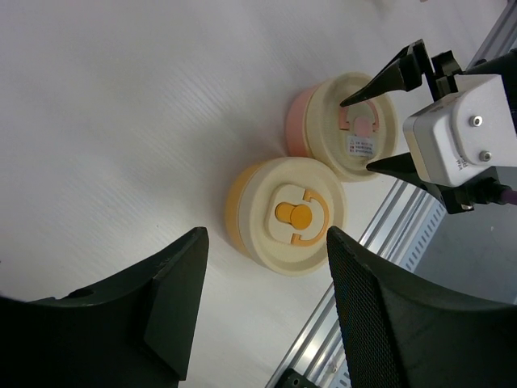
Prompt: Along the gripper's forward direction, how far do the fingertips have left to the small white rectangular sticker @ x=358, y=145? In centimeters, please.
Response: 17.3 centimeters

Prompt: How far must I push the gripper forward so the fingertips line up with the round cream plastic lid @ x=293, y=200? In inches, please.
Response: 4.2 inches

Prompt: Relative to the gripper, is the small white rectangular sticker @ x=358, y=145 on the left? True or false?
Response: false

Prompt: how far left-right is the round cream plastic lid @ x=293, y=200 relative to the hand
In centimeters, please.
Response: right 2.7 centimeters

